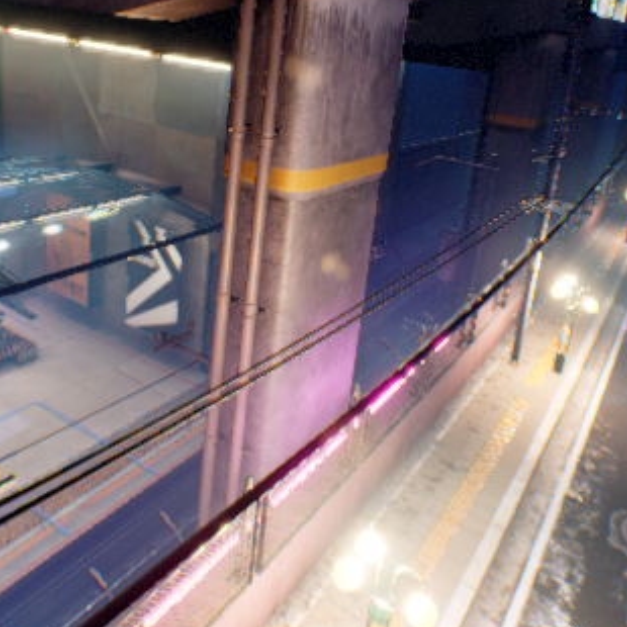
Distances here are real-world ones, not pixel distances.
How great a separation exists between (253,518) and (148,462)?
14.1 meters

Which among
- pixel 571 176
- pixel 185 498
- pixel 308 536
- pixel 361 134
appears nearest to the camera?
pixel 308 536

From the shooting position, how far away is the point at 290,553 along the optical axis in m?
8.90

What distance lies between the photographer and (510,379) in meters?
15.2

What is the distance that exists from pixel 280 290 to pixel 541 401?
7.21m

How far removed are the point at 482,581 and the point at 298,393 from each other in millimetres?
3871

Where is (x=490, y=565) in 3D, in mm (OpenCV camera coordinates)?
(2617, 3568, 10469)

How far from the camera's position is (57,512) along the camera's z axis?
18.7 meters

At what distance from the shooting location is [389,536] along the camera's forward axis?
10462 mm

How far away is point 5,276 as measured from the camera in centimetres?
1550

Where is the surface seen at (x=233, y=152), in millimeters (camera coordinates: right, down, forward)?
(-1200, -2436, 9412)

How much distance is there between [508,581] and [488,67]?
1675 centimetres

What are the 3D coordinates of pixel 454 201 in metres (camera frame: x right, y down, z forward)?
(11.86, -9.70, 53.70)

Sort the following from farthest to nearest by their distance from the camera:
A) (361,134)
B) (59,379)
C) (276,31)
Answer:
(59,379), (361,134), (276,31)

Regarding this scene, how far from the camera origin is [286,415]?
11.4m

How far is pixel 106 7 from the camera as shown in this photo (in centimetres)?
948

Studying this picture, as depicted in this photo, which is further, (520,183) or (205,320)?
(205,320)

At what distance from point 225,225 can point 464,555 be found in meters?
5.98

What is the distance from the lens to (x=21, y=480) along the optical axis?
770 inches

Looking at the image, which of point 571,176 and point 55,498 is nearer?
point 55,498

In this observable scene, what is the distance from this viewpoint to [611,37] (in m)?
29.5

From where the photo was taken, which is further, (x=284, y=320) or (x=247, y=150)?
(x=284, y=320)

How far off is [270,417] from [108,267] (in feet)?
58.8
